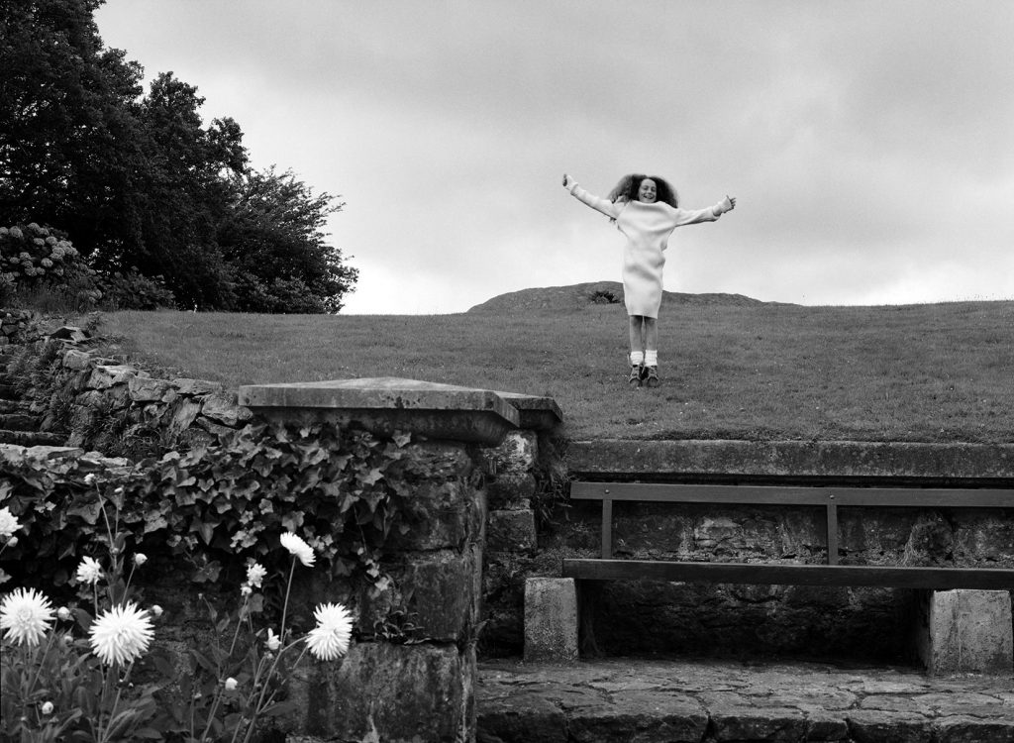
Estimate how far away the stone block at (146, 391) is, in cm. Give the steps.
Edges: (127, 384), (169, 387)
True size ≈ 36.2 cm
Size in pixels = sqrt((169 - 127)^2 + (387 - 384)^2) = 42 px
Focal length ≈ 1040 px
Distance = focal length * true size / size in pixels = 1040 * 36.2 / 42 = 896.4 cm
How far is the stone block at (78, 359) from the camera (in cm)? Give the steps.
Edges: (62, 360), (91, 359)
True size ≈ 28.3 cm
Size in pixels = sqrt((91 - 62)^2 + (360 - 359)^2) = 29 px
Distance = focal length * true size / size in pixels = 1040 * 28.3 / 29 = 1014.9 cm
